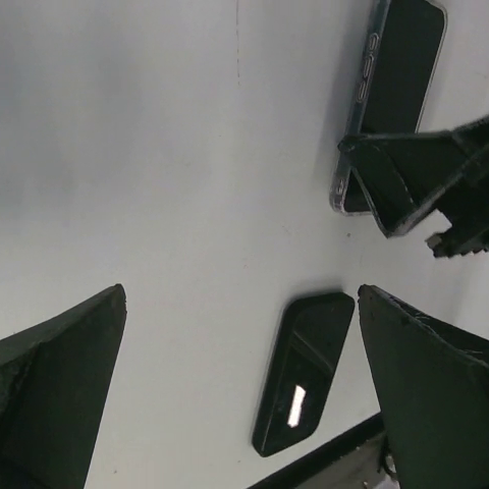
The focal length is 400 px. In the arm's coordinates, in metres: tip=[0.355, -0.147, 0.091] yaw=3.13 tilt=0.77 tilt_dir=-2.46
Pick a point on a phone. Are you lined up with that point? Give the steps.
Phone: at (405, 35)
Spot straight below the gripper: (148, 231)
Offset right in the image ≈ 0.188 m
Offset up in the image ≈ 0.099 m
Image right, in the arm's axes = (cos(yaw), sin(yaw)) = (cos(3.13), sin(3.13)) = (-1.000, 0.012)
Image up, in the arm's axes = (-sin(yaw), cos(yaw)) = (-0.012, -1.000)
Move = offset right * image right + offset up * image up = 0.188 * (-1.000, 0.012) + 0.099 * (-0.012, -1.000) = (-0.189, -0.097) m
Goal = tip + move = (0.355, -0.147) + (-0.189, -0.097) = (0.166, -0.244) m
Distance to move = sqrt((-0.189)^2 + (-0.097)^2) = 0.212 m
Lined up (within 0.02 m)? 0.212 >= 0.02, so no
